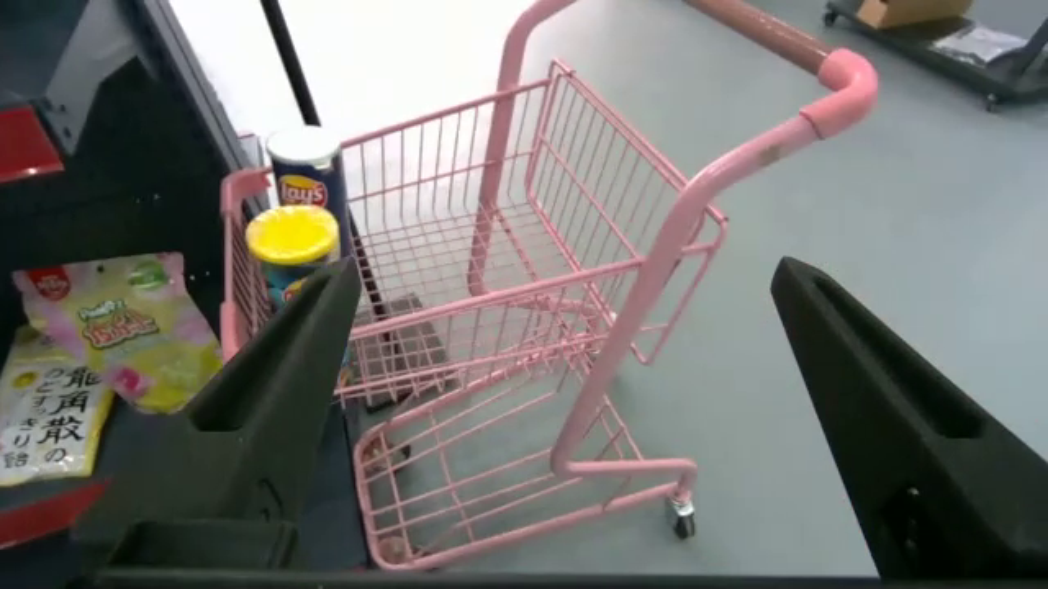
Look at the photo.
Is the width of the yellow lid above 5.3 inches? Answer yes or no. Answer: no
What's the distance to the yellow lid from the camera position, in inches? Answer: 16.6 inches
